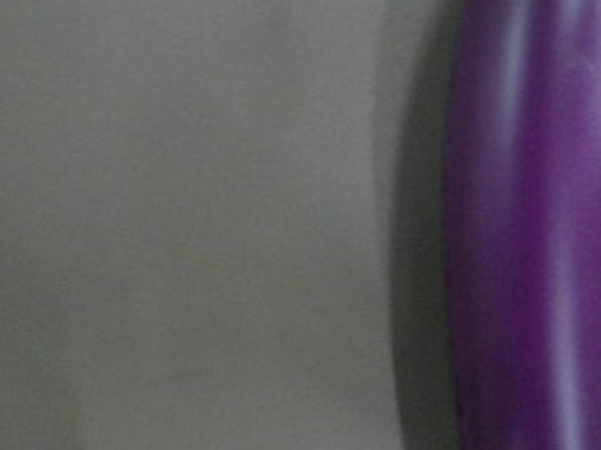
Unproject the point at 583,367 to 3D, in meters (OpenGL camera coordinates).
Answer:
(0.064, -0.032, -0.174)

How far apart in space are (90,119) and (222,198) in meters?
0.04

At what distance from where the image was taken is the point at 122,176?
0.20m

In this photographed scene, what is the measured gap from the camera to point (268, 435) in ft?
0.66

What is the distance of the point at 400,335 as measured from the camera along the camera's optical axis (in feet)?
0.67

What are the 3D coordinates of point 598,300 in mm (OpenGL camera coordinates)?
(67, -17, -173)

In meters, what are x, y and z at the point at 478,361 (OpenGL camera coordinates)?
(0.041, -0.032, -0.181)

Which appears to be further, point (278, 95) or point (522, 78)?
point (278, 95)

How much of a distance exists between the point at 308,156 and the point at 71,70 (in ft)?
0.20

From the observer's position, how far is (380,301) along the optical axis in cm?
20.2

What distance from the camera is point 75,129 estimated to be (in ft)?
0.64

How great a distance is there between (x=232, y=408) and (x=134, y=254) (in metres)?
0.04

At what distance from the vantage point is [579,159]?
167 mm

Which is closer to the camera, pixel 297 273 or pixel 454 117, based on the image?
pixel 454 117

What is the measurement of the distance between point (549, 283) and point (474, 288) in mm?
17

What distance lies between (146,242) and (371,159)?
5.9cm

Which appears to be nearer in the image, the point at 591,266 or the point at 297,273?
the point at 591,266

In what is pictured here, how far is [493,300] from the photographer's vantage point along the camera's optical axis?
0.573 feet

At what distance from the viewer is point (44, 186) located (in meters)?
0.19

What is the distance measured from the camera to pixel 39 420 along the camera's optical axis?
196 mm
